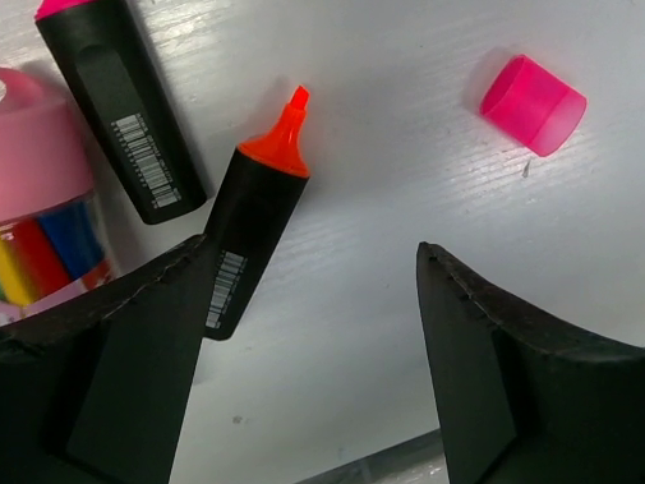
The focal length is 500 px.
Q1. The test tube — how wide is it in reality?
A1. Not in the image.

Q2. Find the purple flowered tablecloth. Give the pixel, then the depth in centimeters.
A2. Not in frame.

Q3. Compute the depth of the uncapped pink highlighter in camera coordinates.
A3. 15.9 cm.

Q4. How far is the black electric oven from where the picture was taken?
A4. No black electric oven visible.

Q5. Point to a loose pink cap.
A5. <534, 105>

